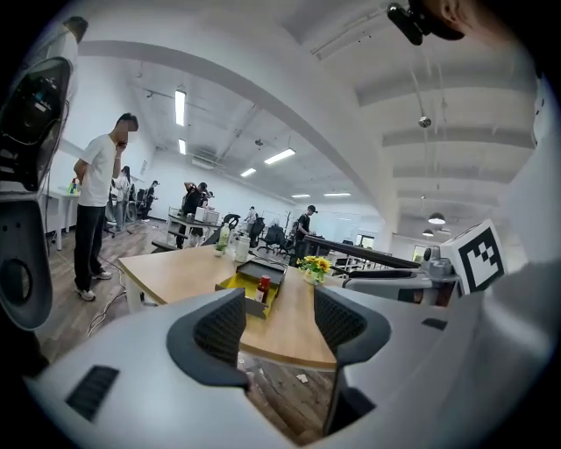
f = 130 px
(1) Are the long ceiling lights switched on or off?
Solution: The long ceiling lights are switched on.
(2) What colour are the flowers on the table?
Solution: Mostly yellow.
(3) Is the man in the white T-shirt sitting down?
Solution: No, he's standing.
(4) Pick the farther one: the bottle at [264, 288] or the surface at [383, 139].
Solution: The more distant is the surface at [383, 139].
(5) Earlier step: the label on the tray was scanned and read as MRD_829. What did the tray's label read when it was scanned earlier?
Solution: MRD_829
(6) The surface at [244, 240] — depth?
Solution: Close to 2.7 feet.
